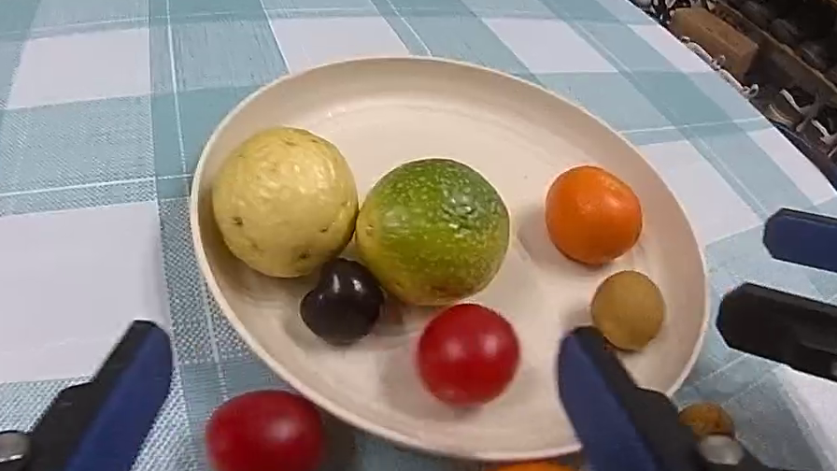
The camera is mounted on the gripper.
Would a robot that believes the yellow fruit near x=284, y=202 is further left than the red tomato near x=466, y=353 in this view be mistaken?
A) no B) yes
Answer:
A
In a NumPy image array indexed as img[row, col] with row 0 at the top, is the row index of the brown round fruit near x=628, y=309 larger than that of the yellow fruit near x=284, y=202?
A) yes B) no
Answer:
A
If some code reports x(the yellow fruit near x=284, y=202) < x(the red tomato near x=466, y=353) for this photo, which way across the image, right or left, does its x-axis run?
A) left B) right
Answer:
B
